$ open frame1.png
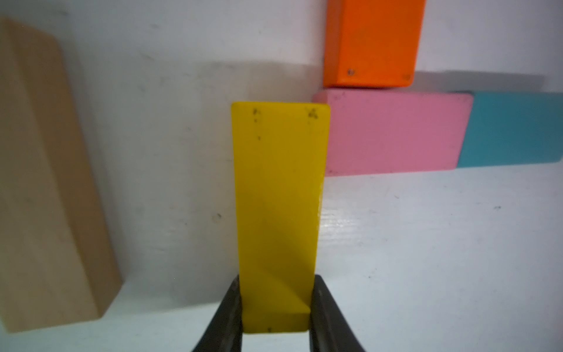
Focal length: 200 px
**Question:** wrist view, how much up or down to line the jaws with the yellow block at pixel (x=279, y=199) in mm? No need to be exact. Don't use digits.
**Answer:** Fifty millimetres up.

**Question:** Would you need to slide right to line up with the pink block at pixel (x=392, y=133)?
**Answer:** Yes.

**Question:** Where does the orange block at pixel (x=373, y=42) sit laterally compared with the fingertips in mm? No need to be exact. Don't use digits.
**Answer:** Twenty-nine millimetres to the right.

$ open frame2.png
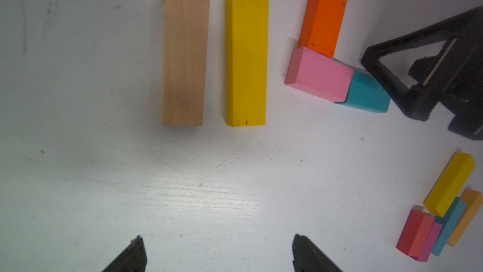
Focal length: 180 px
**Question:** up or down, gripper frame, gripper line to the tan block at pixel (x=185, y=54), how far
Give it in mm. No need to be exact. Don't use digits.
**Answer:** Eighty-three millimetres up.

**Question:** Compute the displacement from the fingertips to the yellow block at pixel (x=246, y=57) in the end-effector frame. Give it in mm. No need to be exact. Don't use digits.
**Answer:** Seventeen millimetres to the right, then eighty-one millimetres up, then eighty-five millimetres forward.

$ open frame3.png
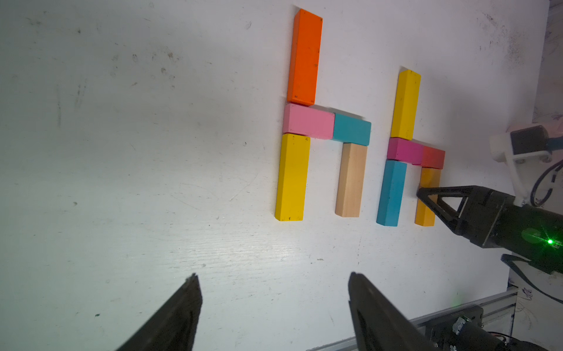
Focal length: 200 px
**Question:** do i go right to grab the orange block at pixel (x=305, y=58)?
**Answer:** Yes.

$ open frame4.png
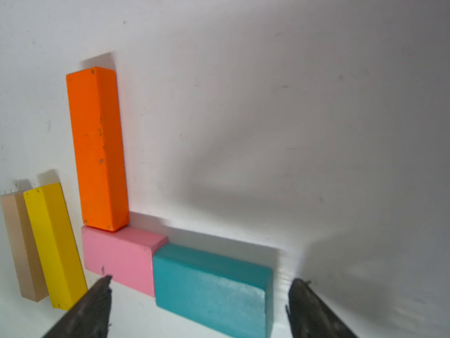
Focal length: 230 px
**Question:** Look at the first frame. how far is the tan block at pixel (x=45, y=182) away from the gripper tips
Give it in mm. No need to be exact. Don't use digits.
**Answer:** Ninety-one millimetres.

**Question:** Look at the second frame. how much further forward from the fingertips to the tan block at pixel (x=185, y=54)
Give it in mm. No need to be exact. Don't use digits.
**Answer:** Seventy-two millimetres.

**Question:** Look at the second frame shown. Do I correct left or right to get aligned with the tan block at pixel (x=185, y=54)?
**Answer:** Left.

